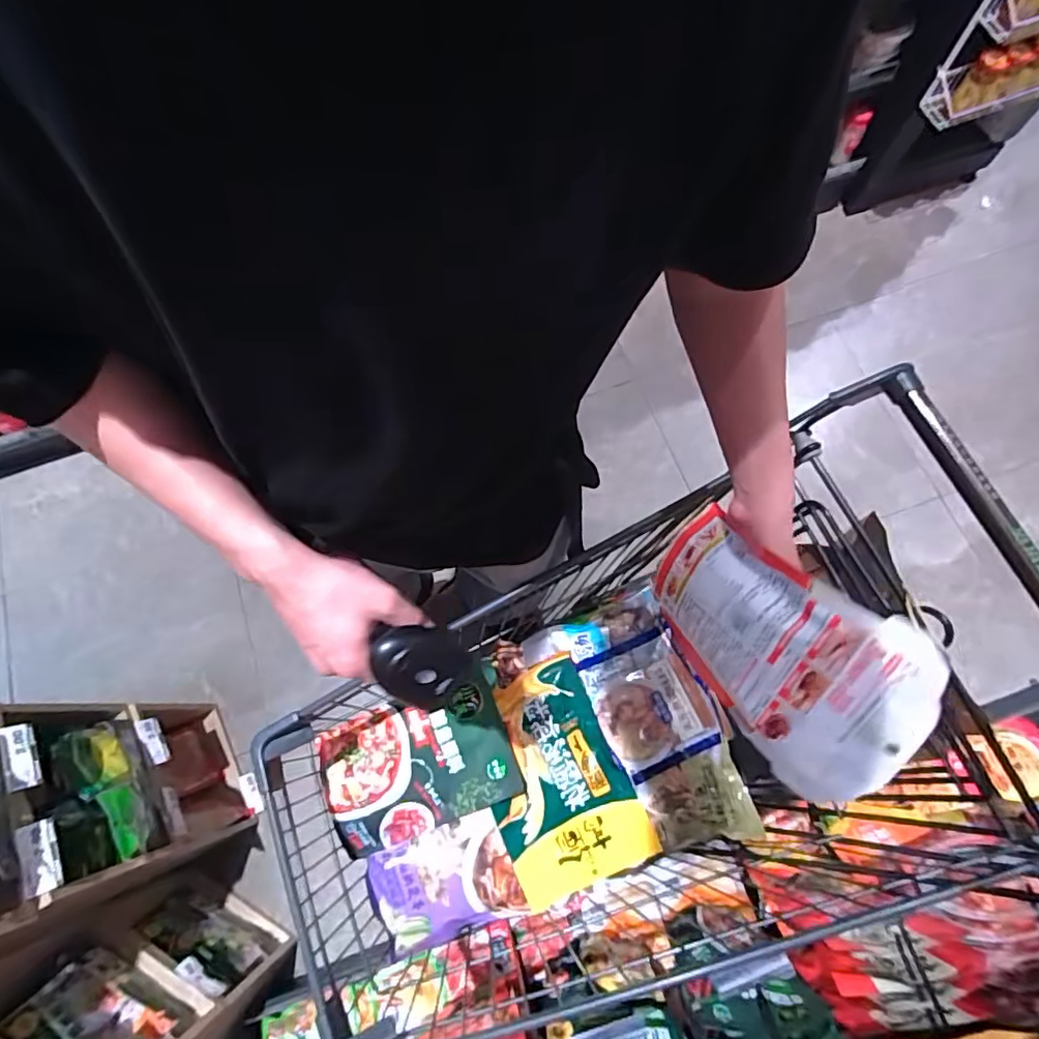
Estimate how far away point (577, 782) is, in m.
0.79
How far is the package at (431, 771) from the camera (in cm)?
79.0
